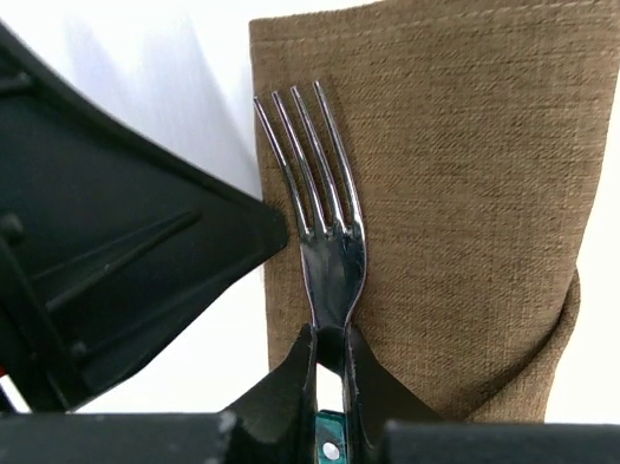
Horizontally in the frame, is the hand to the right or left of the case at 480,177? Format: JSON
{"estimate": "left"}
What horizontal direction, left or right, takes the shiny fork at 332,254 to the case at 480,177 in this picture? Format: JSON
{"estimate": "right"}
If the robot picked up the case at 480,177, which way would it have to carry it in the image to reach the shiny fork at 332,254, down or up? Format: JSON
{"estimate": "down"}
